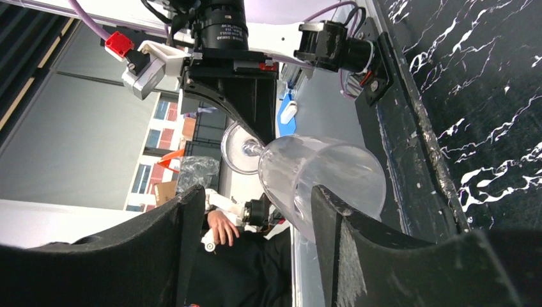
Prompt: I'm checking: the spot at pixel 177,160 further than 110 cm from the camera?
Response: yes

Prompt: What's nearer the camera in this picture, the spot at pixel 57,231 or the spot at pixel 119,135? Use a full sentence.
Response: For the spot at pixel 57,231 versus the spot at pixel 119,135, closer to the camera is the spot at pixel 57,231.

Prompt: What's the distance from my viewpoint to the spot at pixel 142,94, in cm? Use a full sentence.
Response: Relative to the camera, the spot at pixel 142,94 sits at a depth of 28 cm.

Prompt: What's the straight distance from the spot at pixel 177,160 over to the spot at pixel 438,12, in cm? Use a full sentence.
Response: Going straight from the spot at pixel 177,160 to the spot at pixel 438,12 covers 252 cm.

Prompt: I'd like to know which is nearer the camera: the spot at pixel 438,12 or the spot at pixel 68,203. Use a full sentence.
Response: Depth-wise, of the spot at pixel 438,12 and the spot at pixel 68,203, the nearer is the spot at pixel 438,12.

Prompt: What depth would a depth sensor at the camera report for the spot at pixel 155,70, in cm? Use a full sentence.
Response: The distance from the camera to the spot at pixel 155,70 is 27 cm.

